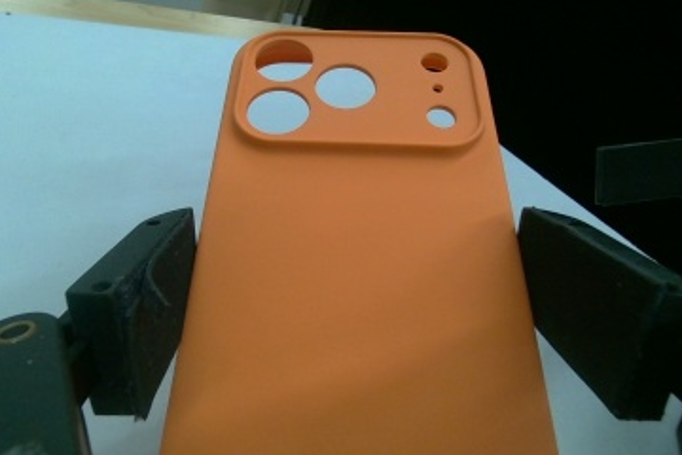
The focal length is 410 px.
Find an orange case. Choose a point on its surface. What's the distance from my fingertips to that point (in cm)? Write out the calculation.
Where the fingertips would meet: at (349, 251), depth ≈ 11.2 cm
Orange case: at (358, 351), depth ≈ 7.5 cm
Ahead = object depth - fingertip depth = 7.5 - 11.2 = -3.7 cm
Right of the fingertips ≈ -0.2 cm
Down from the fingertips ≈ 1.6 cm
Distance = √(ahead² + right² + down²) = √((-3.7)² + (-0.2)² + 1.6²) = 4.0 cm
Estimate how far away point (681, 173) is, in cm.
16.1
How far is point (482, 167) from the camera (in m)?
0.091
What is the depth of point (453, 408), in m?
0.074
